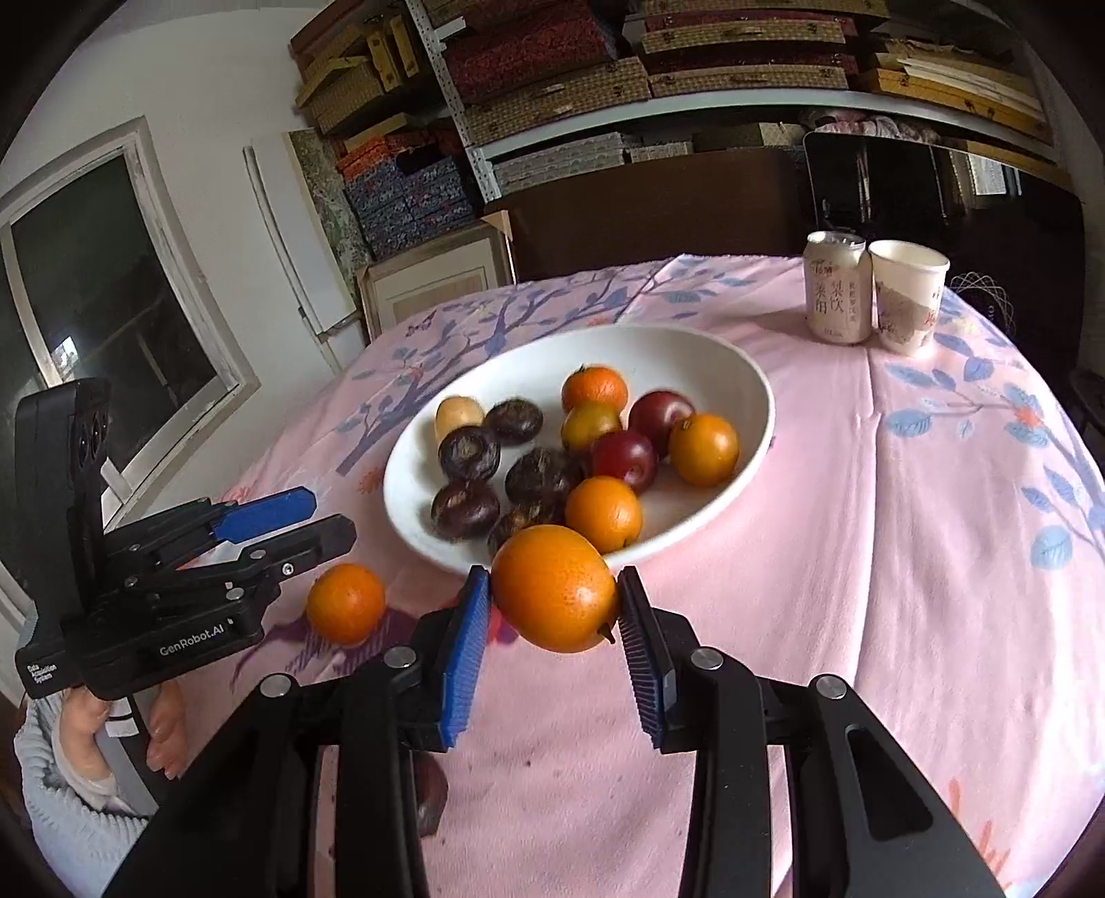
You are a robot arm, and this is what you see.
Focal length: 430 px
- Scanning this photo from bottom to top, which of the orange at pixel [554, 590] or the dark fruit at pixel [466, 453] do you reach last?
- the dark fruit
- If a torch held at the camera lights two identical objects, which ends up lit more strongly, the dark fruit at pixel [466, 453] or the orange at pixel [554, 590]?
- the orange
- If this scene were split into depth-ordered layers for compositing, would the layer for the orange at pixel [554, 590] sit above the layer for the dark fruit at pixel [466, 453]?
- yes
